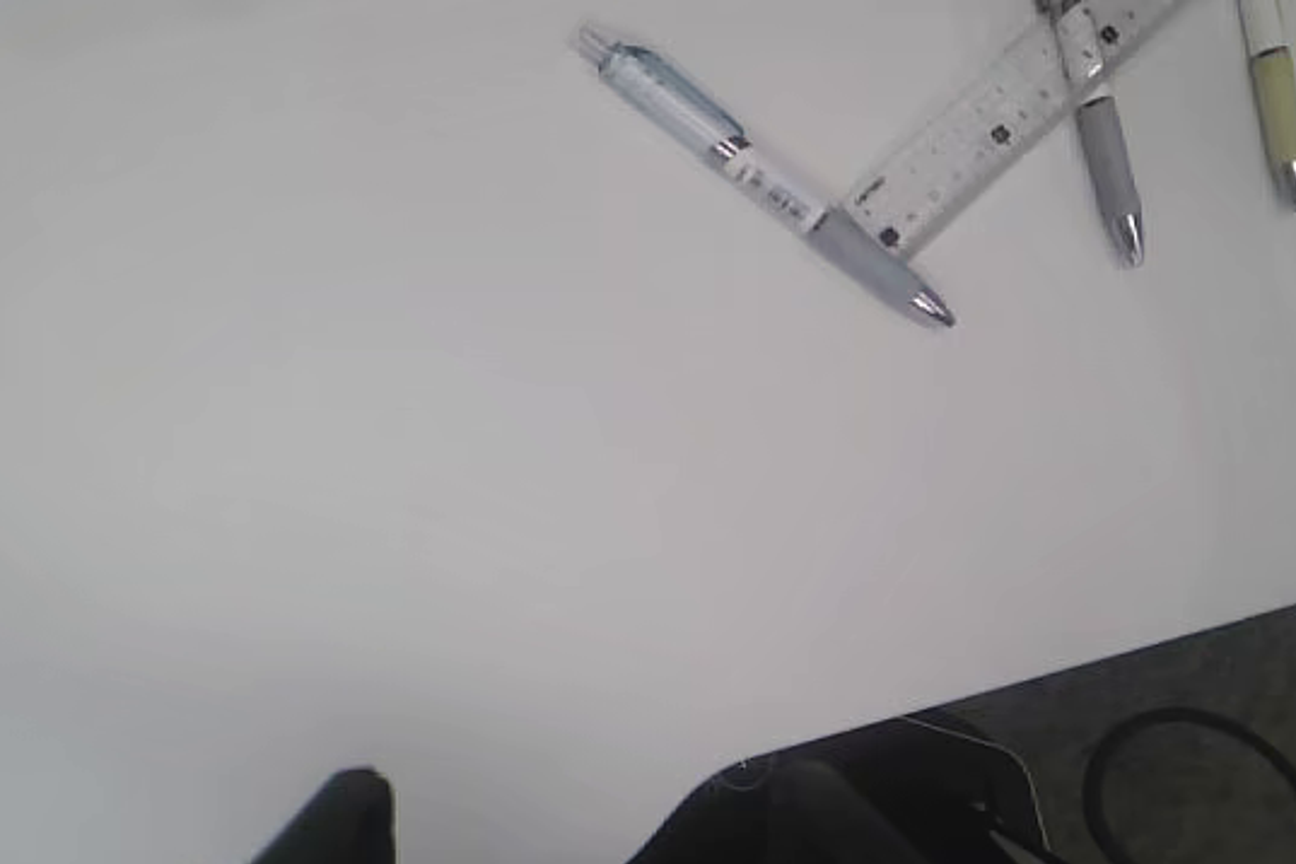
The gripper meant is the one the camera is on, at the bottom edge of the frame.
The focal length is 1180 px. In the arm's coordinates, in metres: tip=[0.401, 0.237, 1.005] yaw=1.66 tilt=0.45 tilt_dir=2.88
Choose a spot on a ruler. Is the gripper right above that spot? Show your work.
Ruler: pixel (1024, 95)
Spot straight below the gripper: (441, 691)
Error right in the image ~ 0.188 m
Error up in the image ~ 0.195 m
Image right, in the arm's axes = (cos(yaw), sin(yaw)) = (cos(1.66), sin(1.66)) = (-0.089, 0.996)
Image up, in the arm's axes = (-sin(yaw), cos(yaw)) = (-0.996, -0.089)
Move = error right * image right + error up * image up = 0.188 * (-0.089, 0.996) + 0.195 * (-0.996, -0.089) = (-0.211, 0.170) m
New position = tip + move = (0.401, 0.237) + (-0.211, 0.170) = (0.190, 0.407) m
Distance to move = sqrt((-0.211)**2 + 0.170**2) = 0.271 m
Lined up (within 0.02 m)? 0.271 >= 0.02, so no
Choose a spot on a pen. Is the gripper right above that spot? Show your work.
Pen: pixel (633, 71)
Spot straight below the gripper: (441, 691)
Error right in the image ~ 0.056 m
Error up in the image ~ 0.191 m
Image right, in the arm's axes = (cos(yaw), sin(yaw)) = (cos(1.66), sin(1.66)) = (-0.089, 0.996)
Image up, in the arm's axes = (-sin(yaw), cos(yaw)) = (-0.996, -0.089)
Move = error right * image right + error up * image up = 0.056 * (-0.089, 0.996) + 0.191 * (-0.996, -0.089) = (-0.195, 0.039) m
New position = tip + move = (0.401, 0.237) + (-0.195, 0.039) = (0.206, 0.276) m
Distance to move = sqrt((-0.195)**2 + 0.039**2) = 0.199 m
Lined up (within 0.02 m)? 0.199 >= 0.02, so no
